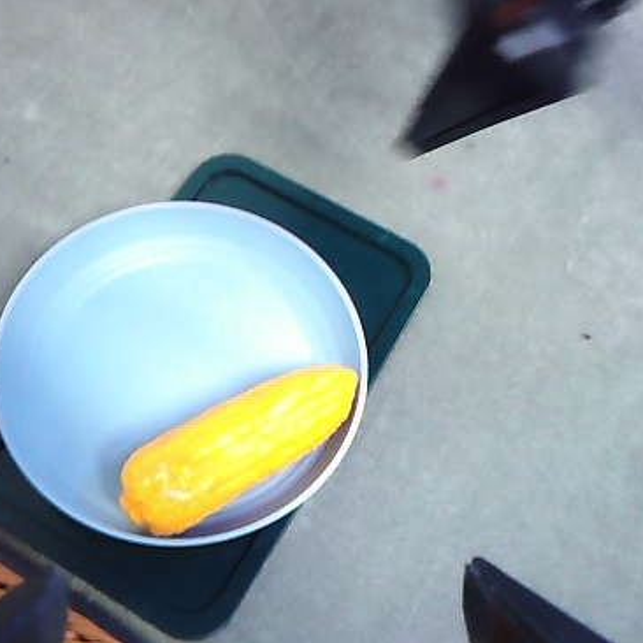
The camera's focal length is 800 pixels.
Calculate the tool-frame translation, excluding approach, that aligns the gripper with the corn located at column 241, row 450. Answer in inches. Left 0.6 in, down 3.9 in
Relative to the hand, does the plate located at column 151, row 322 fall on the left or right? Left
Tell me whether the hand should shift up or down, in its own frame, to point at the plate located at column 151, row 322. Down
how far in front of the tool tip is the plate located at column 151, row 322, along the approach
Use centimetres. 35.3 cm
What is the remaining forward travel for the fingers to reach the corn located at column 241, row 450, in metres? 0.263 m
